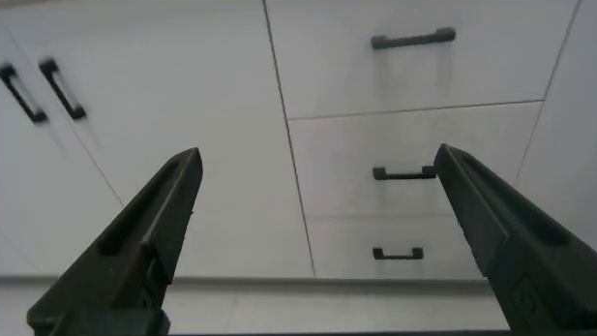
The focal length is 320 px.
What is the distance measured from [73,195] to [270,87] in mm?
511

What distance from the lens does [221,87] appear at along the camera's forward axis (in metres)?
0.501

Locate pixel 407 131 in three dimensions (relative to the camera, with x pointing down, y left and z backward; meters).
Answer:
(-0.060, -0.177, -0.519)

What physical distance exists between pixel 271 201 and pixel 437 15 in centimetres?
41.9

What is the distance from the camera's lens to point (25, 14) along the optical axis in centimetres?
45.9

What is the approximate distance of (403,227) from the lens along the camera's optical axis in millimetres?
649

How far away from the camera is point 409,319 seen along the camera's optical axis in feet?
2.571

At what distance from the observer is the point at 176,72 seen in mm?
492

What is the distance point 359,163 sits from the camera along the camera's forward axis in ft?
1.850

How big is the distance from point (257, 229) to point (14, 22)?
1.745 feet

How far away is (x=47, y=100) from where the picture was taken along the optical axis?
54.2cm

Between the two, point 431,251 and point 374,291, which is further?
point 374,291

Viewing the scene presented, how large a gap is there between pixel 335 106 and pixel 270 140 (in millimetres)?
128

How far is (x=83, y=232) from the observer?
74.7 centimetres

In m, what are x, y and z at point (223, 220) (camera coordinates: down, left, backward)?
(0.113, 0.162, -0.680)

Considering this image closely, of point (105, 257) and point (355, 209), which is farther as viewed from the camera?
point (355, 209)

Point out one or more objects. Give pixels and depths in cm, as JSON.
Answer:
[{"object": "drawer fronts", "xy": [414, 129], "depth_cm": 51.6}]

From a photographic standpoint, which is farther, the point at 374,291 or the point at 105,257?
the point at 374,291
